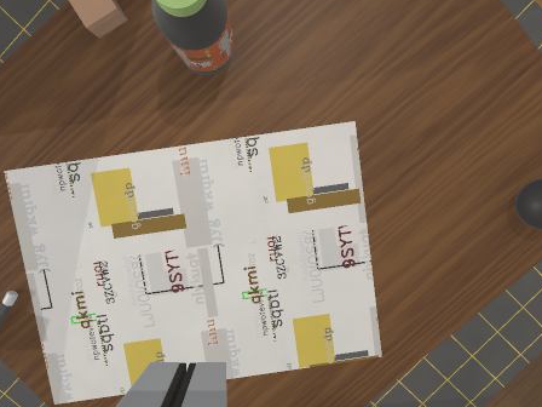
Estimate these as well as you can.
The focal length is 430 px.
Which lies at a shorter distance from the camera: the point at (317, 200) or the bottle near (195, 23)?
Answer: bottle near (195, 23)
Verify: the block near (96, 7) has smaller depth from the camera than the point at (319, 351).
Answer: Yes.
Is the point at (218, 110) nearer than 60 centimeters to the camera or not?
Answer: Yes.
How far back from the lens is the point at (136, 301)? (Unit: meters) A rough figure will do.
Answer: 0.37
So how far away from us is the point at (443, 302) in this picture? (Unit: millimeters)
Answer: 381
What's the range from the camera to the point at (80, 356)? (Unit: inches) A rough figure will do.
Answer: 15
